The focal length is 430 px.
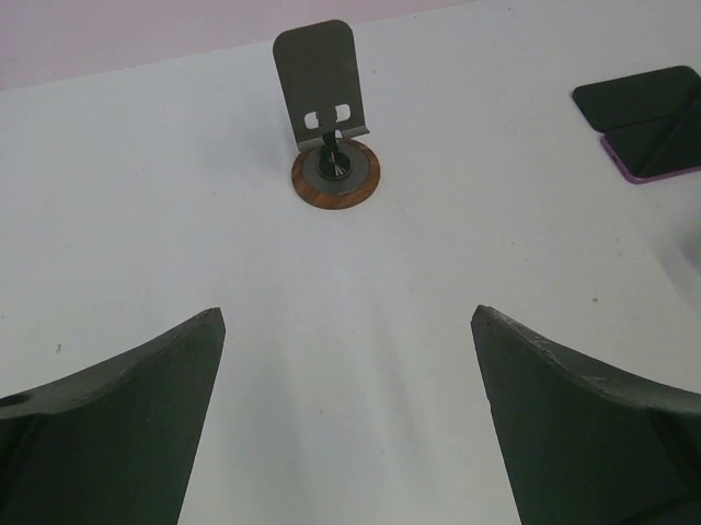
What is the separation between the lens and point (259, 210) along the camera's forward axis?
0.446 m

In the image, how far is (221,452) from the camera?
13.16 inches

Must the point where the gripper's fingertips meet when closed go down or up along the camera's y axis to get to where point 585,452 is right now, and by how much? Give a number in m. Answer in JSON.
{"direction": "down", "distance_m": 0.018}

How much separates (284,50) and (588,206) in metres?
0.325

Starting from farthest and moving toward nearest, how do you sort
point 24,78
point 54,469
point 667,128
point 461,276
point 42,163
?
point 24,78
point 42,163
point 667,128
point 461,276
point 54,469

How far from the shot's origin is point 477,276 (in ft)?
1.305

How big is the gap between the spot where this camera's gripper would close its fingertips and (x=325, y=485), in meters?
0.226

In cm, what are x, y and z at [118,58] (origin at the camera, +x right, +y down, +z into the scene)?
(-29.9, -26.4, 53.9)

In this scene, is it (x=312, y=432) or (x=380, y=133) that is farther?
(x=380, y=133)

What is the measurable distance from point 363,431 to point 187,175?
33.0 cm

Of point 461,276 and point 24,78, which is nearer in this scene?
point 461,276

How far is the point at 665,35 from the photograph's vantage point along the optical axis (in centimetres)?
54.7

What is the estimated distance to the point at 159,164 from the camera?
0.484 metres

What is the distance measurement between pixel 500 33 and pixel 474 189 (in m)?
0.272

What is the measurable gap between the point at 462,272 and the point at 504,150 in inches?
6.46

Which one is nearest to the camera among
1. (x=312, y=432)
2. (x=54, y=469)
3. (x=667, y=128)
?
(x=54, y=469)

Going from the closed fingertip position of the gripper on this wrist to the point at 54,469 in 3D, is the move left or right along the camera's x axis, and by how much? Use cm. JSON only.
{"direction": "left", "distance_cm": 4.5}

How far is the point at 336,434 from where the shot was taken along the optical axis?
0.337 m

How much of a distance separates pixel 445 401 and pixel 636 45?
20.61 inches

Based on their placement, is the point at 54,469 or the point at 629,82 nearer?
the point at 54,469

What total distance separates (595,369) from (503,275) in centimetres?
31.6

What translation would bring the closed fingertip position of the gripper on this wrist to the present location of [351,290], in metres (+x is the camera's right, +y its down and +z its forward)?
(-0.001, 0.005, 0.248)

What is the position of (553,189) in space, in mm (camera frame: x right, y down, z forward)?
(206, -79, 440)

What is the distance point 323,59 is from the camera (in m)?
0.355

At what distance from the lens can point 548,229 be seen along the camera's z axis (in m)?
0.418

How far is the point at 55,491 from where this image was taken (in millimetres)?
67

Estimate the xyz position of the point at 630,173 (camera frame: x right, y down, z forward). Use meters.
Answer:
(0.285, -0.096, 0.437)
